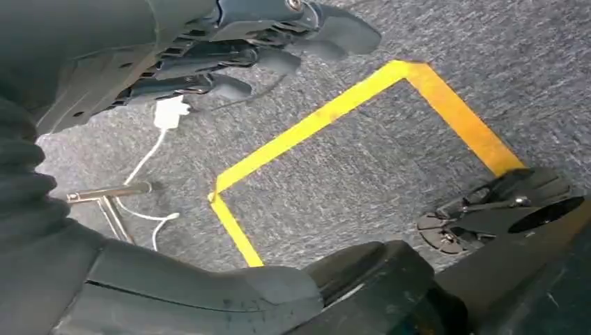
Depth reading at the spot at column 375, row 59?
Answer:
The camera is 740 mm from the spot at column 375, row 59.
Of the spot at column 406, row 232 and the spot at column 490, row 173, which sits deeper in the scene?
Answer:
The spot at column 406, row 232 is the more distant one.
Guess how far the spot at column 352, row 240 is from the lens.
Answer:
Roughly 832 mm from the viewpoint.
Let me check the distance from the spot at column 406, row 232 to the spot at column 490, row 173.
Answer:
approx 238 mm
